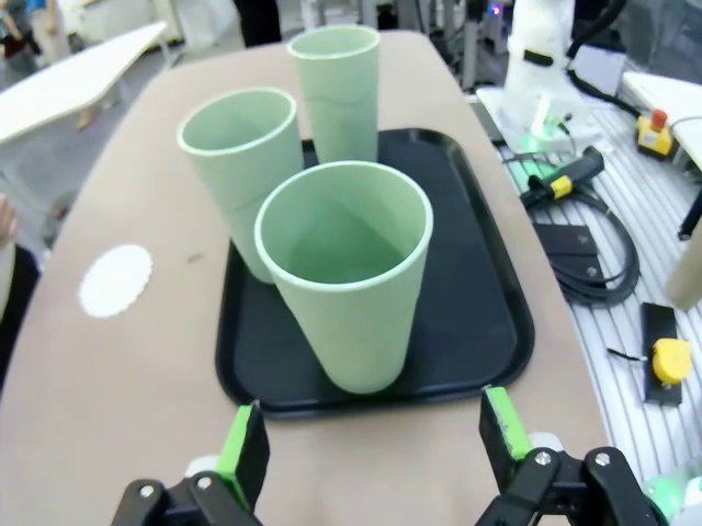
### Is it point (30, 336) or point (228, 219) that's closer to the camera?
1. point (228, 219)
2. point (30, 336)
1

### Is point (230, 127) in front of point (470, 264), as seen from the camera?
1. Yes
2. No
1

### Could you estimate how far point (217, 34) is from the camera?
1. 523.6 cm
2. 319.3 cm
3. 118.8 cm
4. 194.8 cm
2

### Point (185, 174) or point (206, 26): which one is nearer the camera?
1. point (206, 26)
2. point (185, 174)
2

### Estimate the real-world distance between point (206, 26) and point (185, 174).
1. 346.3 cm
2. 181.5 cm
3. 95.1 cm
1

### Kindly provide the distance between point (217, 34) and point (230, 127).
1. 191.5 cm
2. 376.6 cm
2

